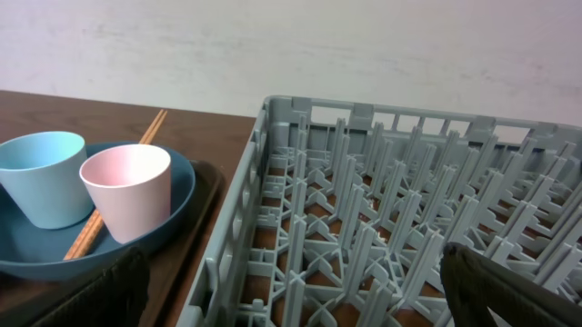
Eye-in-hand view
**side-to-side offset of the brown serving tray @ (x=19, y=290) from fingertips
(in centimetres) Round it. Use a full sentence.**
Laterally, the brown serving tray lies away from the gripper tips by 23 centimeters to the left.

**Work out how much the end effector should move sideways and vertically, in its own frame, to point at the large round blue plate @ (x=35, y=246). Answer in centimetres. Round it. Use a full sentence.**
To line the gripper up with the large round blue plate @ (x=35, y=246) in its own frame, it should move 25 centimeters to the left and 12 centimeters down.

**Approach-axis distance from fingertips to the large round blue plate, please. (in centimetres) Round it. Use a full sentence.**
Along where the gripper points, the separation between its tips and the large round blue plate is 15 centimeters.

